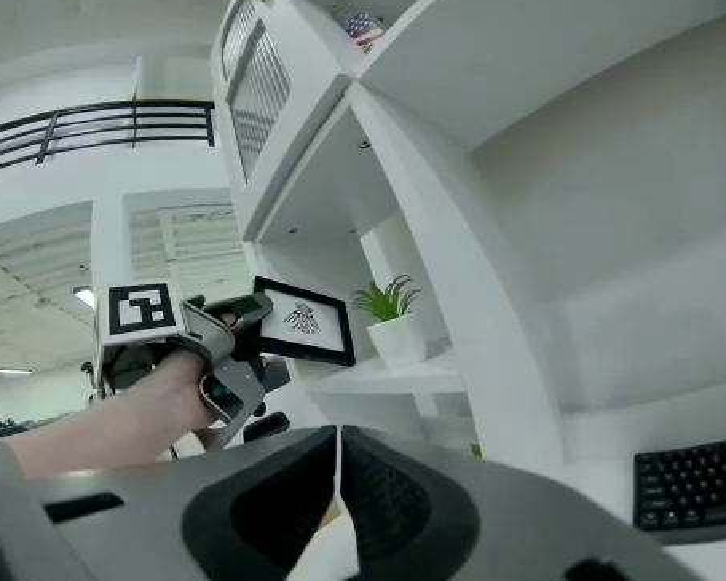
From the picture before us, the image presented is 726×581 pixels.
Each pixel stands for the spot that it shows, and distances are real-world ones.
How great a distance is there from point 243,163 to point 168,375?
34.9 cm

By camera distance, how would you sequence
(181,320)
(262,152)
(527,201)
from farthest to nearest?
(527,201) → (262,152) → (181,320)

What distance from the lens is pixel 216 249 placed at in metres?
2.76

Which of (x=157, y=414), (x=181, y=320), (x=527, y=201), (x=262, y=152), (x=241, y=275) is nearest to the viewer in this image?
(x=157, y=414)

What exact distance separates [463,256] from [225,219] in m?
2.83

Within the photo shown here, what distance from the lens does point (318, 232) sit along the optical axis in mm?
411

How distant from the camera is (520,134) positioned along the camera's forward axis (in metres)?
0.31

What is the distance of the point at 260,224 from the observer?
0.35 metres

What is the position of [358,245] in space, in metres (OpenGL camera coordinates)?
(-0.009, 0.095, -0.505)

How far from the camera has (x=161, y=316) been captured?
0.15 m

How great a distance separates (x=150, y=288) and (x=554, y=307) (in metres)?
0.50

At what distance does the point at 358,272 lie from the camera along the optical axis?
0.48 metres

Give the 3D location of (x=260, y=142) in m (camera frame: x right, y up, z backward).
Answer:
(-0.137, 0.209, -0.295)

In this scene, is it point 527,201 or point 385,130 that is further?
point 527,201

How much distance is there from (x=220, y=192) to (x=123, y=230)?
2.549ft

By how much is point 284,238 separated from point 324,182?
0.14m

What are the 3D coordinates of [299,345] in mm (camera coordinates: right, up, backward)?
(-80, -69, -292)

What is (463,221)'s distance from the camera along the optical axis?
19.7 cm

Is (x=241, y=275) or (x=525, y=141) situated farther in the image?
(x=241, y=275)

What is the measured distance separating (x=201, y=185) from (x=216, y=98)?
4.722 ft

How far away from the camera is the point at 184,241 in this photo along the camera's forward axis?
231.8 centimetres

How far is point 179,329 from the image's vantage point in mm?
154

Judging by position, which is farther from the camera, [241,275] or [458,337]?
[241,275]
